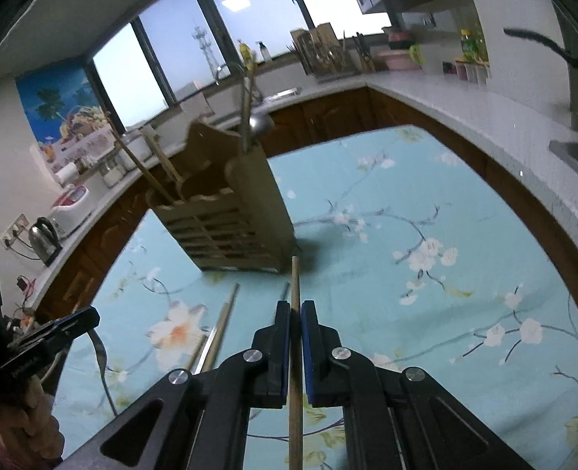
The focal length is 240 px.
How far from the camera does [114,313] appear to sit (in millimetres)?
338

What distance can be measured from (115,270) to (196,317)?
356 mm

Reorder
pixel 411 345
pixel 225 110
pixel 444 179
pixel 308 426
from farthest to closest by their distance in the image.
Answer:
pixel 225 110 > pixel 444 179 > pixel 411 345 > pixel 308 426

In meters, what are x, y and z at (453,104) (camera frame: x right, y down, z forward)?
(0.375, -0.306, 0.401)

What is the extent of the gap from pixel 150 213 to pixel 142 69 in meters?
1.89

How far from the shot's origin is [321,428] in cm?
13.7

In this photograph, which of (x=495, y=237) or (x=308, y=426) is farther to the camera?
(x=495, y=237)

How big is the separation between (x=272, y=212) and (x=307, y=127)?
1060 millimetres

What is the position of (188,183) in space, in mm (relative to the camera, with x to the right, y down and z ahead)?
(-109, -56, 244)

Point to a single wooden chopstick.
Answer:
(295,290)

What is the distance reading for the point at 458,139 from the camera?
35.5cm

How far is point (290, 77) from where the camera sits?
1.43m

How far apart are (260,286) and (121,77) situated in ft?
8.27

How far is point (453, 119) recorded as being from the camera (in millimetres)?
338

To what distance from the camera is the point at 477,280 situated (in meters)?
0.17

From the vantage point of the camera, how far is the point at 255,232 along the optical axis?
24.7 centimetres

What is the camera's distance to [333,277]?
247mm

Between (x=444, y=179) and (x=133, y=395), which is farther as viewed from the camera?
(x=444, y=179)
